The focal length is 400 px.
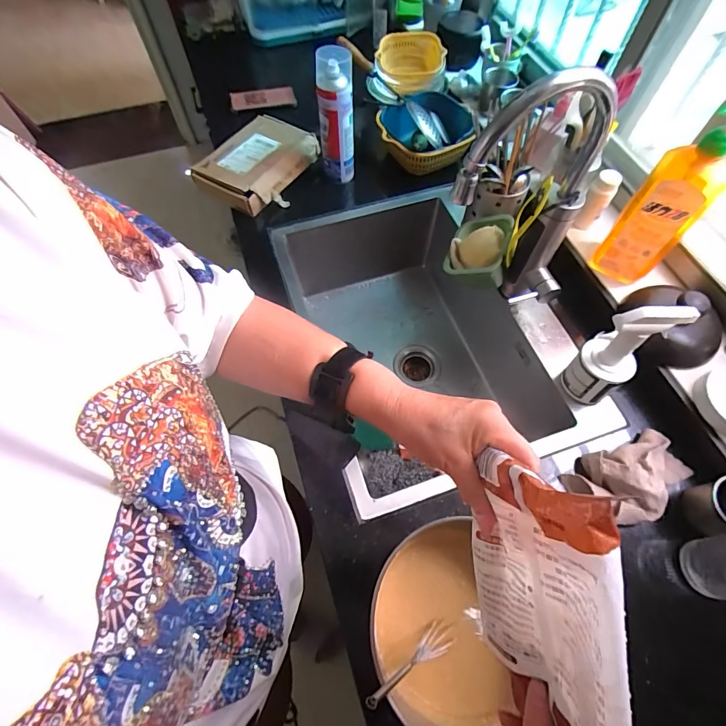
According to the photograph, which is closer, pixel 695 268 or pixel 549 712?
pixel 549 712

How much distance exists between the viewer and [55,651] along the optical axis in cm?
16.4

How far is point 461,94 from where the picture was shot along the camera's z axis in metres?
0.910

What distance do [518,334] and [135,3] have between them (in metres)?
1.964

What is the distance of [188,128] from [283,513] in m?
2.076

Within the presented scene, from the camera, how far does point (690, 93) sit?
77.9 centimetres

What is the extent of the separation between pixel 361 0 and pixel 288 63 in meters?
0.240

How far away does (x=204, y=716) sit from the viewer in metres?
0.306

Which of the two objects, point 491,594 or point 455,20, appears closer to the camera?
point 491,594

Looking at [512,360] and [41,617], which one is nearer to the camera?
[41,617]

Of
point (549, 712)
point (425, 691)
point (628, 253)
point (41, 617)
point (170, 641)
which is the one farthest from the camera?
point (628, 253)

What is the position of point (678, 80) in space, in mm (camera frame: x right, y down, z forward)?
(604, -542, 768)

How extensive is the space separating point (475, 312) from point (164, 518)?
2.239ft

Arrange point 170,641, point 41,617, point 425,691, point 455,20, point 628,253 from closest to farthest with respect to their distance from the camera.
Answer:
point 41,617 < point 170,641 < point 425,691 < point 628,253 < point 455,20

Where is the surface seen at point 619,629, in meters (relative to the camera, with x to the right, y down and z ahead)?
(0.126, 0.130, 0.196)

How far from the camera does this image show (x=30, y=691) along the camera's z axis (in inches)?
6.07

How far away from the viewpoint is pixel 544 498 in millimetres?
231

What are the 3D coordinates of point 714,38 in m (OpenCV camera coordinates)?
(0.607, -0.560, 0.692)

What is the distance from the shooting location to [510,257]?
2.201 feet

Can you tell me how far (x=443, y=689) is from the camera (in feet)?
1.493

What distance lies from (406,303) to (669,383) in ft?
1.810

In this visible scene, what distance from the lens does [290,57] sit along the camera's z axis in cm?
109.9

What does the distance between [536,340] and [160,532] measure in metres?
0.644
